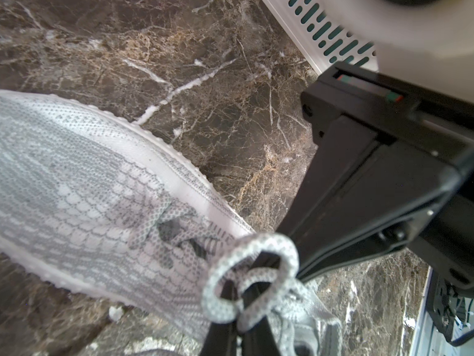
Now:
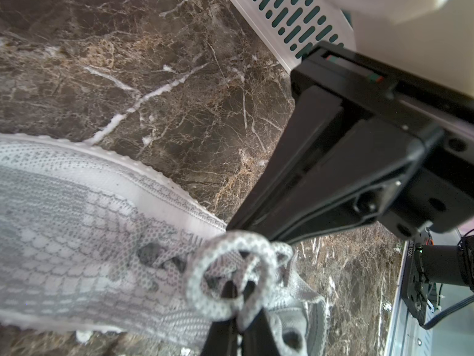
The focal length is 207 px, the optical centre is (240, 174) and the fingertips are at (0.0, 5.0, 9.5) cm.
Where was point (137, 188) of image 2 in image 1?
[166, 167]
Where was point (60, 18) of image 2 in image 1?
[103, 13]
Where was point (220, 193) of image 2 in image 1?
[244, 187]
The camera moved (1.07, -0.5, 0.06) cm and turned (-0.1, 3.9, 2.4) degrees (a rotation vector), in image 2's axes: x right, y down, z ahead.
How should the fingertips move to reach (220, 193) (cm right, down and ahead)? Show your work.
Match in image 1: (244, 187)
Lens distortion: small, but non-square pixels can throw off triangulation
Depth by eye ≈ 19.6 cm
Right of the camera = (x − centre x) × depth ÷ focal length = (220 − 240) × 19.6 ÷ 207 = -1.9 cm
Down from the camera = (y − centre y) × depth ÷ focal length = (193 − 174) × 19.6 ÷ 207 = 1.8 cm
Offset = (right, down, depth) − fingertips = (-1.9, 1.8, 19.6) − (0.0, 5.0, 9.5) = (-1.9, -3.2, 10.1) cm
Would closing now pinch that exact spot? no
